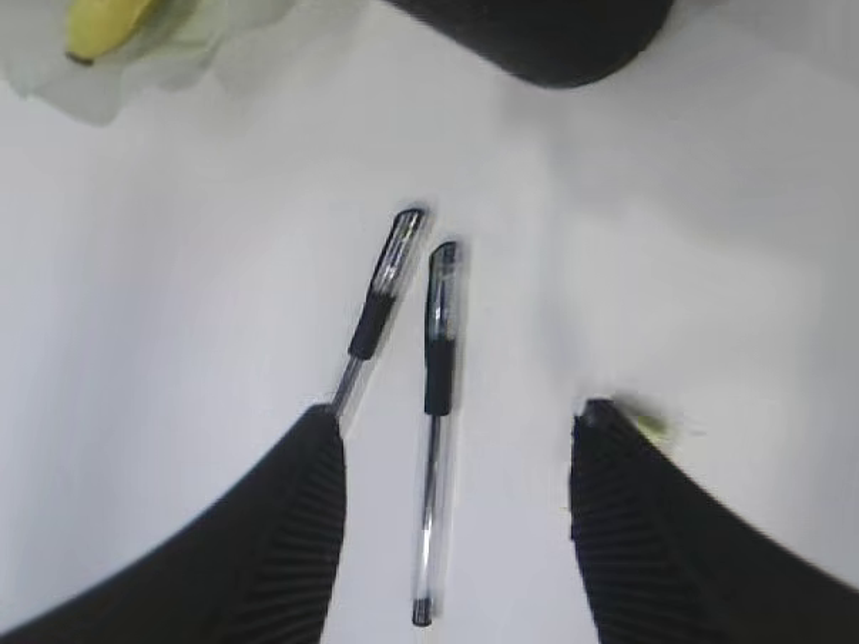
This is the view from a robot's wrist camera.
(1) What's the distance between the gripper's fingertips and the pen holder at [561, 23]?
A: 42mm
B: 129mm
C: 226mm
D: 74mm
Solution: B
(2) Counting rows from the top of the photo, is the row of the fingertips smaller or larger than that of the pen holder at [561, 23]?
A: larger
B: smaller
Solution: A
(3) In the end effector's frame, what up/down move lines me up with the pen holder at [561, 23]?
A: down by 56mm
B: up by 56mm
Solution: B
